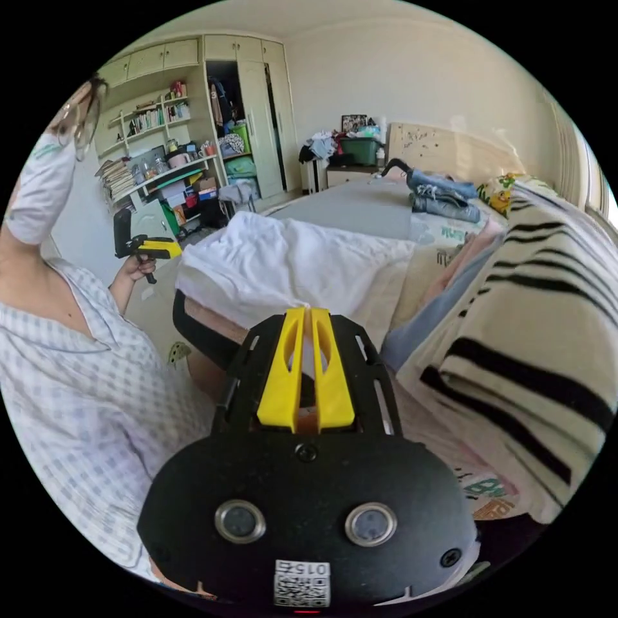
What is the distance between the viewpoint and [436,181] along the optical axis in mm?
428

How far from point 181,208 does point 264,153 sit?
1256 millimetres

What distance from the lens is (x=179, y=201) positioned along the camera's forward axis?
1531mm

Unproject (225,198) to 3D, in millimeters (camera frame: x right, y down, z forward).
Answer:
(-727, -1013, 1299)

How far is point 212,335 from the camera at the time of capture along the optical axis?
285 mm

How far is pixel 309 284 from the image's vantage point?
0.902ft

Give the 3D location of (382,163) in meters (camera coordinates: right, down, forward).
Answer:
(0.805, -1.646, 1.464)

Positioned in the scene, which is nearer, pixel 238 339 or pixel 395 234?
pixel 238 339

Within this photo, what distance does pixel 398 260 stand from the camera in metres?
0.29

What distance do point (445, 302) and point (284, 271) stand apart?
0.24 m

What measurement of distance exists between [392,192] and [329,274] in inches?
31.31

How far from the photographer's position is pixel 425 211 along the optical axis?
516 mm

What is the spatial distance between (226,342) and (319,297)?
163 millimetres

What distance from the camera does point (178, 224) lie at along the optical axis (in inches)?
64.32

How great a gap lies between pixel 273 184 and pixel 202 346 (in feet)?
8.62

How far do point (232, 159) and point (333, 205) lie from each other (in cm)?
204.3

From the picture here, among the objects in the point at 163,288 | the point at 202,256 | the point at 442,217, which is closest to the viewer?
the point at 202,256

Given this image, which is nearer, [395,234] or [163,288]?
[395,234]

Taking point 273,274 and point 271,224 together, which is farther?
point 271,224

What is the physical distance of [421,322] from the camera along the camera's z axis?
6.54 inches

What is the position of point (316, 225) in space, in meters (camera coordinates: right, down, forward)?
(0.019, -0.215, 0.408)

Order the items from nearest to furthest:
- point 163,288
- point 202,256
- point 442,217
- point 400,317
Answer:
point 400,317 < point 202,256 < point 442,217 < point 163,288

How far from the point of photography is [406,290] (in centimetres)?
26.2
